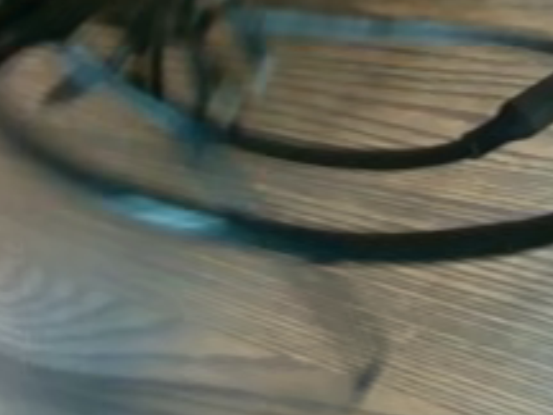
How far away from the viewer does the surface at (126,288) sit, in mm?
475 mm
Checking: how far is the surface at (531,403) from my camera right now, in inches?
12.2 in
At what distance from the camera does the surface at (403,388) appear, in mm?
354 mm
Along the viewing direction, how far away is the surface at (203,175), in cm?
41.4 cm
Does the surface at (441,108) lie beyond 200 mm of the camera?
Yes
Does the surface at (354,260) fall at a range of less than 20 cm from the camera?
No
